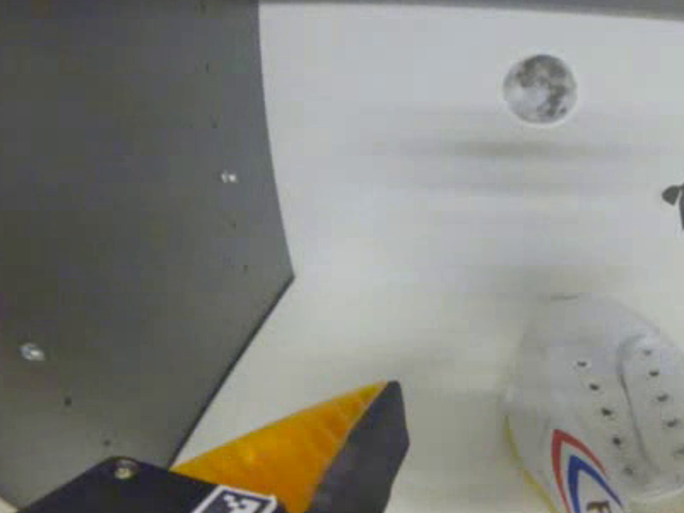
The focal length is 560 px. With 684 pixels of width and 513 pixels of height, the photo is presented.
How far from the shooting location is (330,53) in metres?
0.28

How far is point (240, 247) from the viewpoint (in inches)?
12.35

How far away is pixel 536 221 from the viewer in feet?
1.01

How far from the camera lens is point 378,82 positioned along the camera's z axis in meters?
0.28

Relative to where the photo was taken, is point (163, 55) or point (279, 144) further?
point (279, 144)

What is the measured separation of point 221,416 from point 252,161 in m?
0.16

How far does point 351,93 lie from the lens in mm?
293

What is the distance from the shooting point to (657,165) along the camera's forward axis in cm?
26.4

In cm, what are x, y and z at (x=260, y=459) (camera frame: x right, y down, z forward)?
(-2.4, 5.5, 12.4)

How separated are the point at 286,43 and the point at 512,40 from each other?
0.414ft

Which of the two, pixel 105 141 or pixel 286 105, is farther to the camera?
pixel 286 105

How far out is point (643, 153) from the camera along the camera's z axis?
0.26m

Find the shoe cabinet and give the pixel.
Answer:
[21,149]

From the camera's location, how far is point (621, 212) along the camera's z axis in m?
0.29

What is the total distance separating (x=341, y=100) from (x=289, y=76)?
3.4 centimetres

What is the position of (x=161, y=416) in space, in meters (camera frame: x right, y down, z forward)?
(-0.094, 0.092, 0.250)

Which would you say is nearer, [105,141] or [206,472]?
[206,472]

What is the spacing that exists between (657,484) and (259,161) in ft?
0.91
